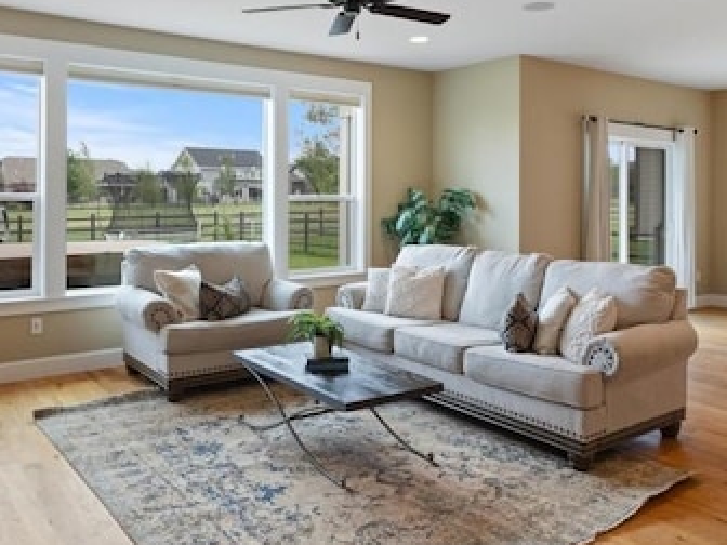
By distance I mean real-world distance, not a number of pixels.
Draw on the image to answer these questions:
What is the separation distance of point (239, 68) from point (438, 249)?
2.33 m

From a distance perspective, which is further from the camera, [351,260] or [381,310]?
[351,260]

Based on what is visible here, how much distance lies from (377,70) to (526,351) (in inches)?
148

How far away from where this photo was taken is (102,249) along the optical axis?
17.4 ft

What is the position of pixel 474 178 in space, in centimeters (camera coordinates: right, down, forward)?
(110, -94, 652)

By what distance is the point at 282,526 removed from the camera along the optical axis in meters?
2.86

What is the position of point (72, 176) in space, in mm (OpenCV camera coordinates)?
(-2204, -744, 5021)

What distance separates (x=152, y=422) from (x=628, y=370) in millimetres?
2642

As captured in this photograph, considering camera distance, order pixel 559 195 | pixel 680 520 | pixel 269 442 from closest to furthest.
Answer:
pixel 680 520
pixel 269 442
pixel 559 195

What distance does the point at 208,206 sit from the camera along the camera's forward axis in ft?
19.0

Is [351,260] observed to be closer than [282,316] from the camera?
No

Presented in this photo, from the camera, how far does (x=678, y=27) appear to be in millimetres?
4980

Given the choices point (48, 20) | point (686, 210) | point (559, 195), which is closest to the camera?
point (48, 20)

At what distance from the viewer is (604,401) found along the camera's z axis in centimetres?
340

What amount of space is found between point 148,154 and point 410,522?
3.75 metres

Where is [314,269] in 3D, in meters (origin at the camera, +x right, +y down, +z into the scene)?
(-0.47, -0.06, 6.48)

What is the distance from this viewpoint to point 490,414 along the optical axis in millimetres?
3797

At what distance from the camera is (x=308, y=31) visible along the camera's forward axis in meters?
5.13

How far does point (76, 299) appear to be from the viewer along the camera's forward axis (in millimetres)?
5072

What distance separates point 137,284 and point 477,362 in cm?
259

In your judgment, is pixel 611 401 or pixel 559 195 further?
pixel 559 195

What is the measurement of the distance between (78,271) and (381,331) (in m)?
2.45

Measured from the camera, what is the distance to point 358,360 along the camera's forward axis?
3.74 m
